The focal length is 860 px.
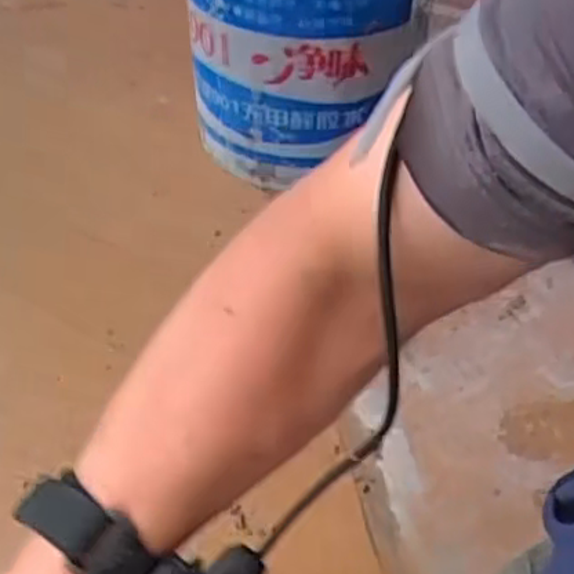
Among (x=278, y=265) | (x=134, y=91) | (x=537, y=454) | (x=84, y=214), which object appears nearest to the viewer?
(x=278, y=265)

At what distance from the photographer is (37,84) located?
1.12 metres

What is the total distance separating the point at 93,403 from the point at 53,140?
1.372 feet

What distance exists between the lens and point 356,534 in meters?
0.63

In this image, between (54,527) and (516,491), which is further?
(516,491)

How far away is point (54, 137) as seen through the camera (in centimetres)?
102.4

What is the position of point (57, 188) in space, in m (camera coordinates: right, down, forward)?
(-0.249, -0.108, 0.948)

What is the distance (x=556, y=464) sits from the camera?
0.69 metres

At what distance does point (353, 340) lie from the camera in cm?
35.0

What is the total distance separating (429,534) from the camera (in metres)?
0.64

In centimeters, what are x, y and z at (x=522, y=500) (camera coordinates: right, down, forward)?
(18.2, 16.5, 66.7)

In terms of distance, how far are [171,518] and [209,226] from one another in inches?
23.41

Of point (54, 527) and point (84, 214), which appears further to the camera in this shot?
point (84, 214)

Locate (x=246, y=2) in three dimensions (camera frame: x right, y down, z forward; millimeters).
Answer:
(-39, -271, 818)

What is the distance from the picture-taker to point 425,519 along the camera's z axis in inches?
25.54

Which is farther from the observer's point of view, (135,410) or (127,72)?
(127,72)

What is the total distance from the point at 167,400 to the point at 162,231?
58.6cm

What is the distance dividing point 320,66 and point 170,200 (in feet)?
0.76

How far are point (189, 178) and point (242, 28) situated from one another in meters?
0.20

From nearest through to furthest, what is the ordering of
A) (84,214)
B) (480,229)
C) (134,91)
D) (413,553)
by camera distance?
(480,229) → (413,553) → (84,214) → (134,91)

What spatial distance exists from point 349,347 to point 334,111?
0.58m

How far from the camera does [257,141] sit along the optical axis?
0.93 m

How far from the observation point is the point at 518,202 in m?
0.26
